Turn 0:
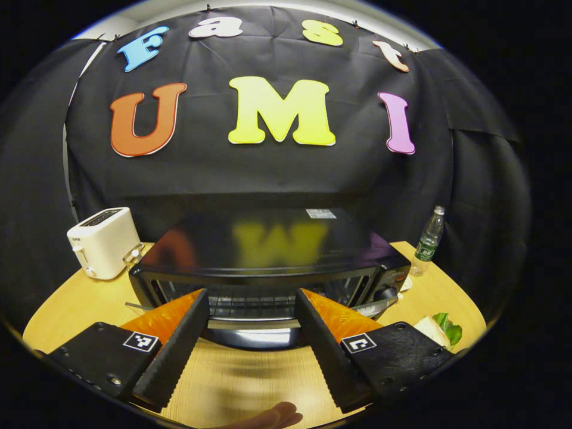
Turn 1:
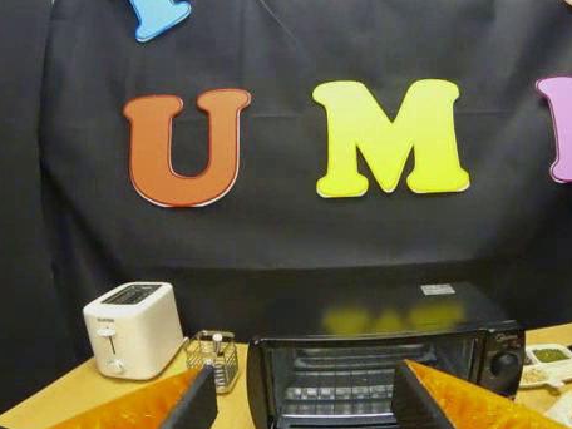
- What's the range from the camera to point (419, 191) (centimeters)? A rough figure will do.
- 81cm
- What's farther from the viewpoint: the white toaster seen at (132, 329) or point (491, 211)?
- Point (491, 211)
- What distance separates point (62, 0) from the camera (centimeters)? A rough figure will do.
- 83cm
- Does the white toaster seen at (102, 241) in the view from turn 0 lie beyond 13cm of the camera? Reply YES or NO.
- YES
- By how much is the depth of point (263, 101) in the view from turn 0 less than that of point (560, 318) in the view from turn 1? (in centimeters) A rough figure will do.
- 27cm
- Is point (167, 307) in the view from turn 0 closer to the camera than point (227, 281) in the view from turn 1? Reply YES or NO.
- YES
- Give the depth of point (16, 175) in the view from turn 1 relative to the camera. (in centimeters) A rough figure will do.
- 77cm
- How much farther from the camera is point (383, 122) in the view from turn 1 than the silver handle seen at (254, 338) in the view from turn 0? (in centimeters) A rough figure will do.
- 61cm
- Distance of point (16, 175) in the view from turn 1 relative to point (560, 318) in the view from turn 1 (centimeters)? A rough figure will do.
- 132cm
